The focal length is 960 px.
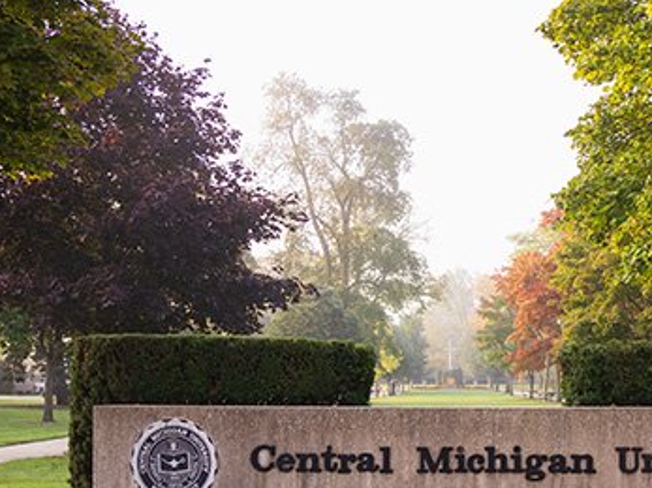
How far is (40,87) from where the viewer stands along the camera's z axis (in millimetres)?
9053

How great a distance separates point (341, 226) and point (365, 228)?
1.50 meters

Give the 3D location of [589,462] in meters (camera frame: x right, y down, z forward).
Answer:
(3.02, 2.51, 10.95)

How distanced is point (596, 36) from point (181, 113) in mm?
8021

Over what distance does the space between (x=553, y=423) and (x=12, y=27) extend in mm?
7130

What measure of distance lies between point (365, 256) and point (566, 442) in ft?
131

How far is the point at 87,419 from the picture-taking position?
10.9 meters

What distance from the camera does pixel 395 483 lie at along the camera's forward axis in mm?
10888

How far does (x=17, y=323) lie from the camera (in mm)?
35542

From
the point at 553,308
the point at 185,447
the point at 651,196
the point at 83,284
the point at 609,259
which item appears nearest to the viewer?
the point at 185,447

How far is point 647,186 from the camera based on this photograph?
1498 centimetres

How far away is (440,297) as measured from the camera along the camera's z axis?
5394 cm

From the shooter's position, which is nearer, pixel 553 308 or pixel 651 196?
pixel 651 196

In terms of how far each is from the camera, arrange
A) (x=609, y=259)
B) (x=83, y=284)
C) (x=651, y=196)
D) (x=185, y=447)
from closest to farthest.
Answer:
(x=185, y=447)
(x=651, y=196)
(x=83, y=284)
(x=609, y=259)

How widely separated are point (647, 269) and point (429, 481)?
5.42 meters

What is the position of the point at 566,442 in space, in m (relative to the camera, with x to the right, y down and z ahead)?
(2.76, 2.28, 10.96)

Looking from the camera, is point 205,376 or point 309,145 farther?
point 309,145

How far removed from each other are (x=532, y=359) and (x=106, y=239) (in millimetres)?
34112

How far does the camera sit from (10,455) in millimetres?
19994

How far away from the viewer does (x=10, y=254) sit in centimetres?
1819

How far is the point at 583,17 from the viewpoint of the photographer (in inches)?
651

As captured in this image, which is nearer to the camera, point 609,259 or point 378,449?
point 378,449

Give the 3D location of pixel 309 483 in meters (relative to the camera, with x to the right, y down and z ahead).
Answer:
(-0.19, 2.73, 10.87)
